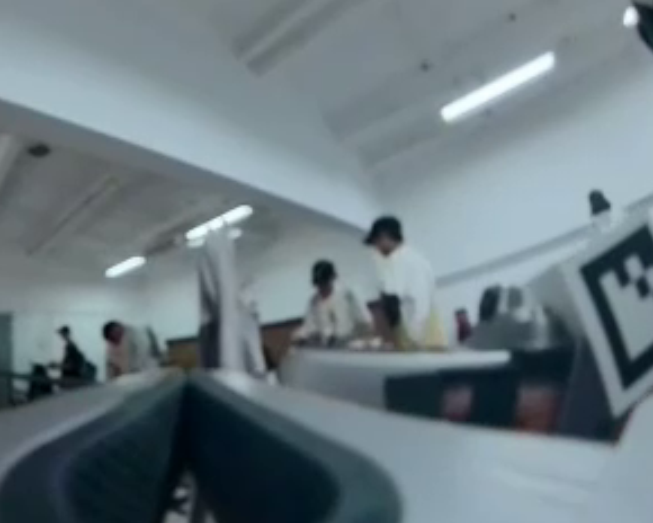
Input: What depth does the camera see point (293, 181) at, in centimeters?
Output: 256.1 centimeters
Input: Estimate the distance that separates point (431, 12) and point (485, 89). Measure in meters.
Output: 0.849 meters
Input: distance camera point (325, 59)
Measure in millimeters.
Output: 2935 millimeters
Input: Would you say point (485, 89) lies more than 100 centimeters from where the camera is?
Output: yes
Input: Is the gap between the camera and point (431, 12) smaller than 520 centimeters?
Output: yes
